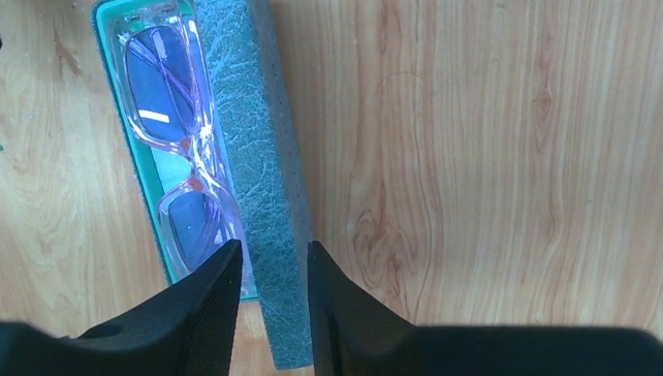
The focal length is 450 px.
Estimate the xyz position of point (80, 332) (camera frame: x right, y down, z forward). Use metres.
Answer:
(-0.156, 0.090, 0.261)

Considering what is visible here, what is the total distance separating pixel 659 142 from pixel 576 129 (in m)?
0.039

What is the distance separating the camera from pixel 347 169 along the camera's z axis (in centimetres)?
23.3

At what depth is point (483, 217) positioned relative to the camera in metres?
0.239

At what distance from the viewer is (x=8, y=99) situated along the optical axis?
0.733ft

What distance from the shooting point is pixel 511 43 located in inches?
8.53

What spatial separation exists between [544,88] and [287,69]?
0.124 m

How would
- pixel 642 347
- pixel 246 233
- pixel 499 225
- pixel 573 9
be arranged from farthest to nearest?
pixel 499 225
pixel 573 9
pixel 246 233
pixel 642 347

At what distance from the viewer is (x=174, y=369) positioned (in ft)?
0.215

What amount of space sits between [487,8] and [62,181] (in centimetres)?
23.7

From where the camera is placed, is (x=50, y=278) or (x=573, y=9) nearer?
(x=573, y=9)

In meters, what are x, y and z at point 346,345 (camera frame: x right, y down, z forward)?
(0.002, 0.023, 0.064)

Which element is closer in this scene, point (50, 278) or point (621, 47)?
point (621, 47)

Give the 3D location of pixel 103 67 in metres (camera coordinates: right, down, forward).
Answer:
(-0.108, -0.057, 0.201)

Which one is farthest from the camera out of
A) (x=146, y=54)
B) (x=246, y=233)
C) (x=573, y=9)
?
(x=573, y=9)

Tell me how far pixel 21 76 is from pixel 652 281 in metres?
0.350

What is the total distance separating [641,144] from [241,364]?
245 mm

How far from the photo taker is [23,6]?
211 millimetres

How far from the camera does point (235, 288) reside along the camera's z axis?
0.133 meters

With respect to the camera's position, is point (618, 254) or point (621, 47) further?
point (618, 254)

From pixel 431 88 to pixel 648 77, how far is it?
0.099 meters

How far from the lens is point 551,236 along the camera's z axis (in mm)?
241

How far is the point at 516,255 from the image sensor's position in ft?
0.803
